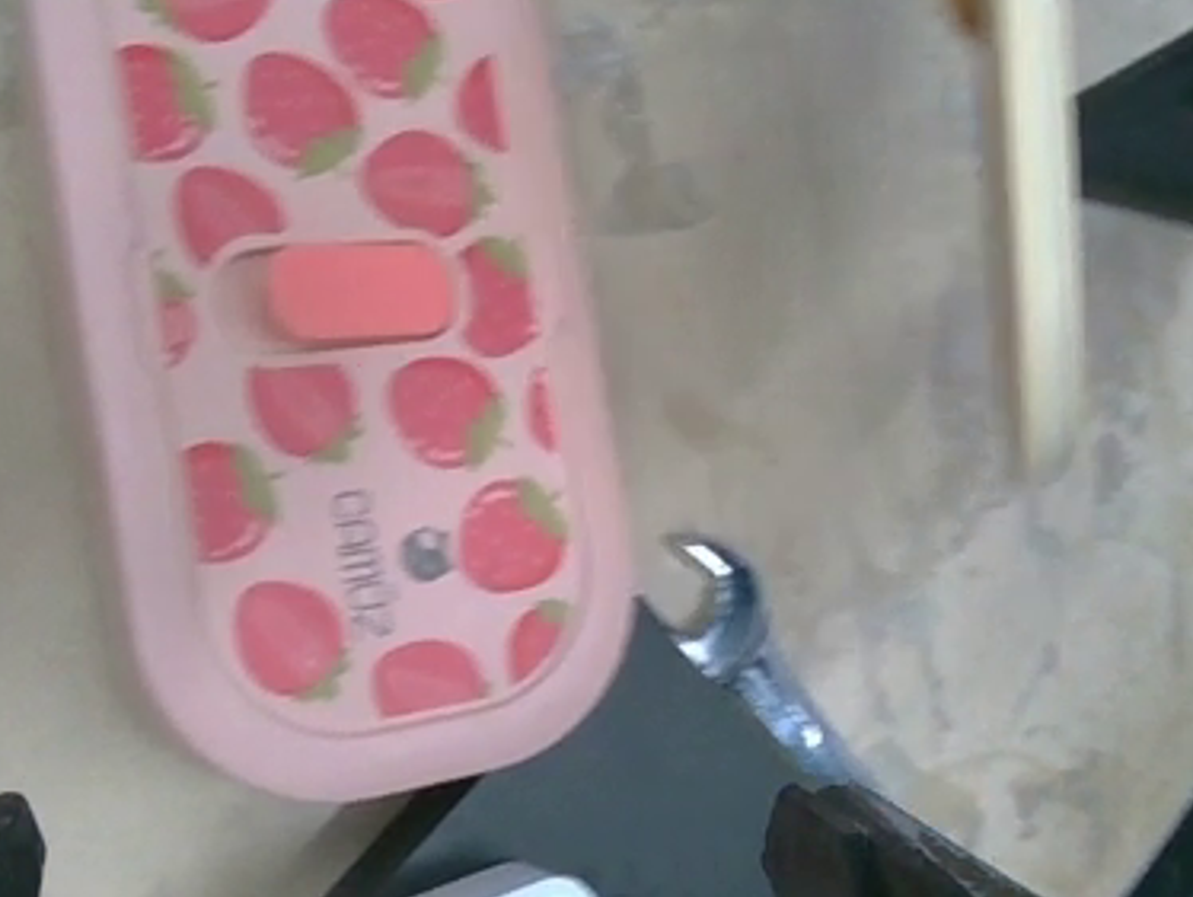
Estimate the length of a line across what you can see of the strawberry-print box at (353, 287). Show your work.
True span ≈ 10.0 cm
Edge pixels: (82, 334), (576, 249)
Span in pixels = √((576 - 82)² + (334 - 249)²) = 501 px
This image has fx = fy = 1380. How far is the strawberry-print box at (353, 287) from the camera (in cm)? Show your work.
Distance = focal length · true span / span in pixels = 1380 · 10.0 / 501 = 27.5 cm
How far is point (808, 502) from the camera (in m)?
0.36
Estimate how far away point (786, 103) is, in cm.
36.8
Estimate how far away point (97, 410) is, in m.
0.24
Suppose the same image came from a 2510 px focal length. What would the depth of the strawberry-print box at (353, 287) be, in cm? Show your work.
Distance = focal length · true span / span in pixels = 2510 · 10.0 / 501 = 50.1 cm
